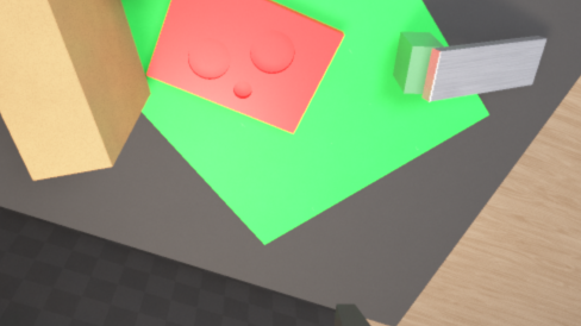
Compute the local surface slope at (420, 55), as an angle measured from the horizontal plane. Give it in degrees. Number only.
0
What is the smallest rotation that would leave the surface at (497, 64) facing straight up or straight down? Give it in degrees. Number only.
26
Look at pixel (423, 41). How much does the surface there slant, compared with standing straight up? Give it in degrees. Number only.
1
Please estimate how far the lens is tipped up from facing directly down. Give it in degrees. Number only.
29
